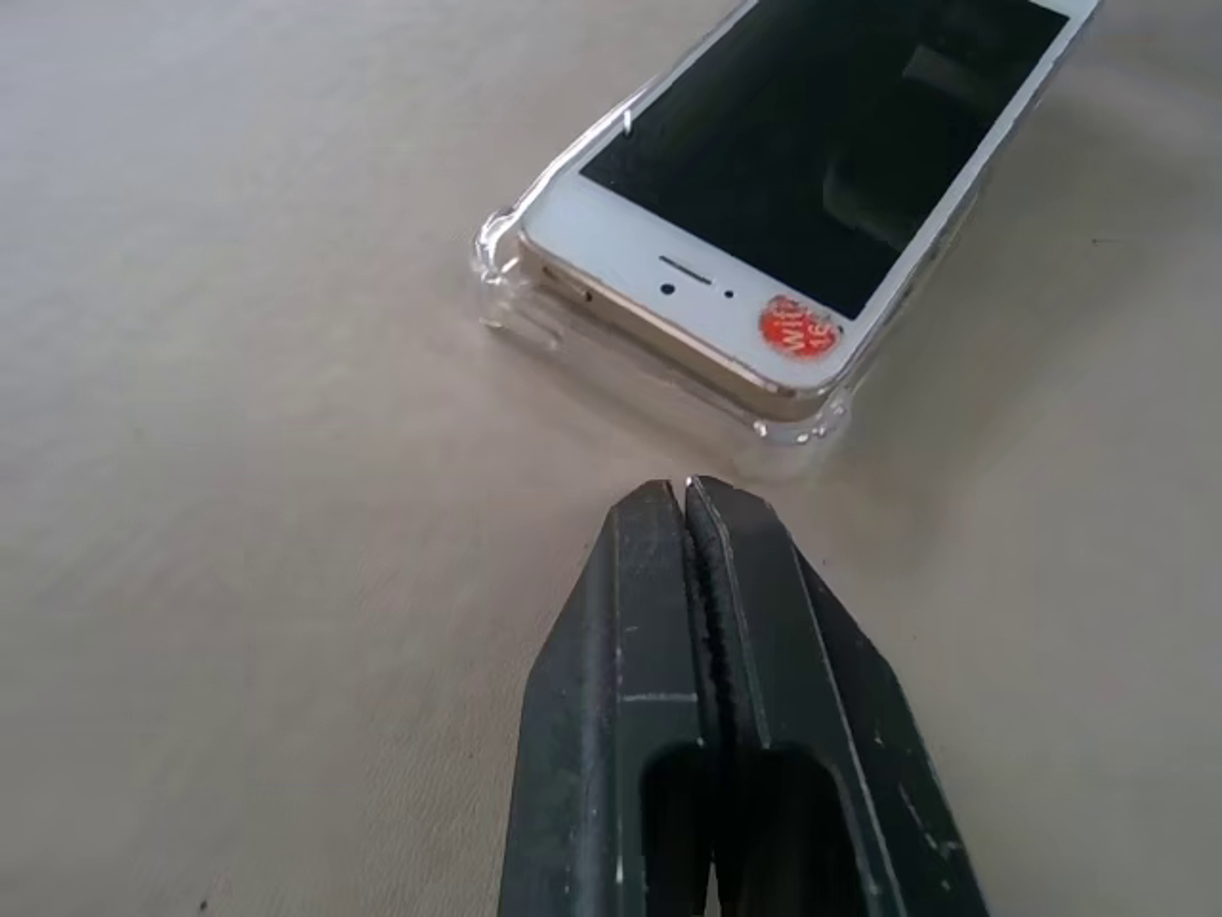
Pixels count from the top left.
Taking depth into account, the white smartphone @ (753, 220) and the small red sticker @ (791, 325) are 2.0 cm apart.
